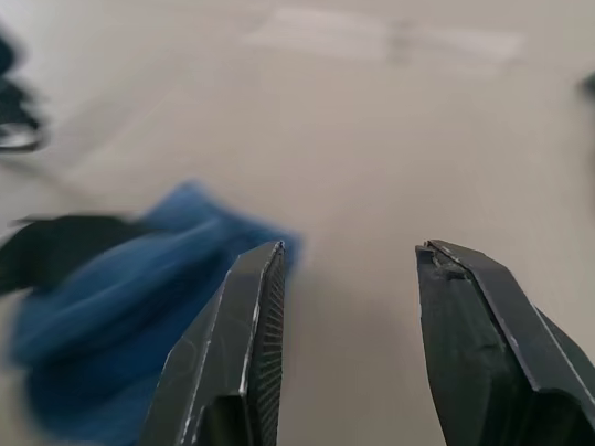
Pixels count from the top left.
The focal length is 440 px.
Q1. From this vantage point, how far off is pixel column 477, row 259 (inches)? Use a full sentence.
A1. The range from the camera to pixel column 477, row 259 is 3.1 in.

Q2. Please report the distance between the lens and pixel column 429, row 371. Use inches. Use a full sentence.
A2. The distance between the lens and pixel column 429, row 371 is 3.5 in.

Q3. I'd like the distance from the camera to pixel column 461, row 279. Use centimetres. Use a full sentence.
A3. Relative to the camera, pixel column 461, row 279 sits at a depth of 7.5 cm.

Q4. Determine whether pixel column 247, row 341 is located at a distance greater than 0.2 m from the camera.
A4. no

